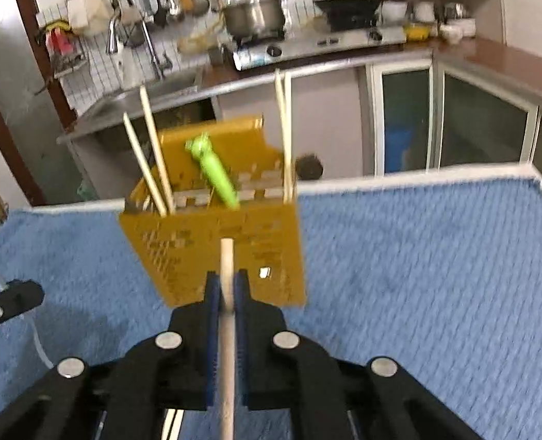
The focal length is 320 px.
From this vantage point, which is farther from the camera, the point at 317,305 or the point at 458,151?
the point at 458,151

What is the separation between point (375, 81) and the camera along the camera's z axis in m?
1.08

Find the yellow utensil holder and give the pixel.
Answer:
[213,255]

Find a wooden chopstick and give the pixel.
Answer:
[227, 368]

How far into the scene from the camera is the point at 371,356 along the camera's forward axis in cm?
25.6

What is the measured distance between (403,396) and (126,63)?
5.405 ft

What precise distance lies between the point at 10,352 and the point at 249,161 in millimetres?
388

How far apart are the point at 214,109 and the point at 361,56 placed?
0.58 meters

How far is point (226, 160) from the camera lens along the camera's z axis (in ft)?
0.98

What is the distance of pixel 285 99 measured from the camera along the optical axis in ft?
0.90

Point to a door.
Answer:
(2, 74)

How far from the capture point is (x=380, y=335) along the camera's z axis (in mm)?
270

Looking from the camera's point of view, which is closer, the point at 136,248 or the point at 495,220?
the point at 136,248

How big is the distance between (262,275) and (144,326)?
14.5 centimetres

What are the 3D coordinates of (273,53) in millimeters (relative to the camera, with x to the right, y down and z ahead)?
(22, -590, 1024)

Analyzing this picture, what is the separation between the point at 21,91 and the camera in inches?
51.22

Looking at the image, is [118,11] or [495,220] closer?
[495,220]

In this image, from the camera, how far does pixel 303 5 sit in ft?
4.44

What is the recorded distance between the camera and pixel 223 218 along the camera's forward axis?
24.8 cm

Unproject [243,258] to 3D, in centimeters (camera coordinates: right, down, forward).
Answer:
(-2.4, 3.4, 27.7)
